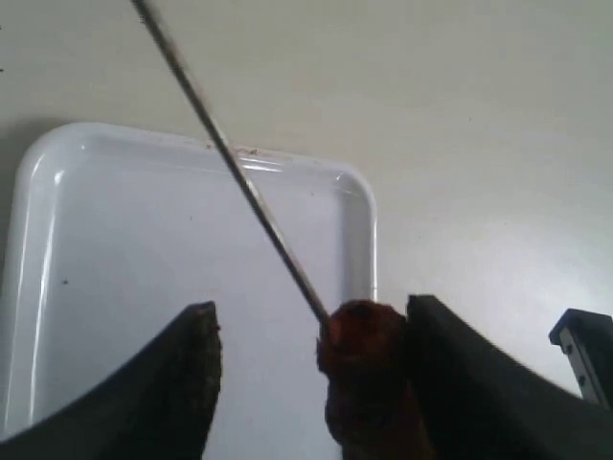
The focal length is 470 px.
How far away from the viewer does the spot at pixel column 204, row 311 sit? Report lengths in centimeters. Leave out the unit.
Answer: 10.9
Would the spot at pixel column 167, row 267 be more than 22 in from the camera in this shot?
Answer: no
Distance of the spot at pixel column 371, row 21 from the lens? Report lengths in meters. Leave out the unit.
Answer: 0.334
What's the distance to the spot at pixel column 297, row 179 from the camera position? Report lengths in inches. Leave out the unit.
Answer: 11.3
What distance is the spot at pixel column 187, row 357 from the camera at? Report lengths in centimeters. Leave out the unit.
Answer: 9.4
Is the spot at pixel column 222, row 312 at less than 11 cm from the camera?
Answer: no
